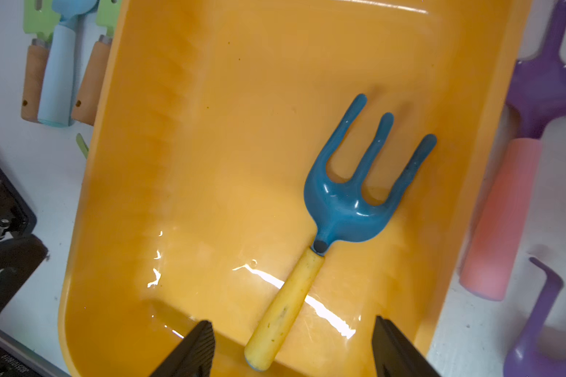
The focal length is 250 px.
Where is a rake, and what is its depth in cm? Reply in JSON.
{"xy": [356, 202], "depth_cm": 19.4}
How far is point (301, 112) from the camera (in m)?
0.215
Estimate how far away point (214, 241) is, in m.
0.236
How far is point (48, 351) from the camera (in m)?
0.295
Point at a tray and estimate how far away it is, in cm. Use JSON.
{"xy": [185, 128], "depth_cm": 24.5}
